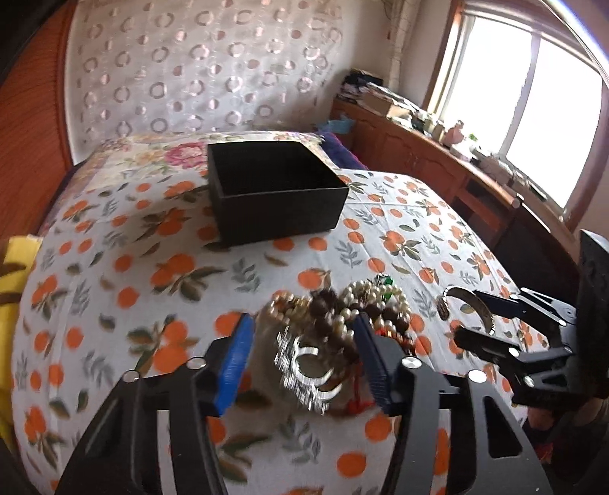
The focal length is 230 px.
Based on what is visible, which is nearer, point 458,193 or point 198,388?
point 198,388

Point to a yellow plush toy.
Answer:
(15, 274)

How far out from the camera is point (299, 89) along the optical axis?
1697 millimetres

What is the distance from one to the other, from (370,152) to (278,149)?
1661mm

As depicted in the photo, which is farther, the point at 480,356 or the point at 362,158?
the point at 362,158

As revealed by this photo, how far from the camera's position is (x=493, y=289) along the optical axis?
0.860ft

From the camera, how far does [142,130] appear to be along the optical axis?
1399mm

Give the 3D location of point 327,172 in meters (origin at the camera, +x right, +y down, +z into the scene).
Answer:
(0.026, -0.098, 0.250)

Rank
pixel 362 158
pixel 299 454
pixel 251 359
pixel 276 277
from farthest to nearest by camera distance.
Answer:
pixel 362 158 > pixel 276 277 > pixel 251 359 > pixel 299 454

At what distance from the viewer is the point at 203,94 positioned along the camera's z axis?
1.437m

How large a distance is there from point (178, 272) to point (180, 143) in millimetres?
1155

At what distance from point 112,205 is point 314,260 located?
0.267 metres

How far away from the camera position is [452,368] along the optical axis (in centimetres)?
17.0

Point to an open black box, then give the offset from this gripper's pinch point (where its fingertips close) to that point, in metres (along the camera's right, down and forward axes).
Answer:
(274, 194), offset (-0.025, -0.090, 0.061)

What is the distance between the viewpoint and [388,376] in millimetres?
70

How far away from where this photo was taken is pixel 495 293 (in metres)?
0.257

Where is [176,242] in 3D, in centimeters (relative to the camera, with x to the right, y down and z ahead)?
(-12.6, -1.6, 20.7)

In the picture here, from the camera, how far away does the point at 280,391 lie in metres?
0.140

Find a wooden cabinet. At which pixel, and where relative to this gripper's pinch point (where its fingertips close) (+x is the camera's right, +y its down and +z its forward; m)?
[456,179], offset (0.881, -0.495, 0.958)

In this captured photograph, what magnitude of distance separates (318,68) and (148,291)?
2.256 meters
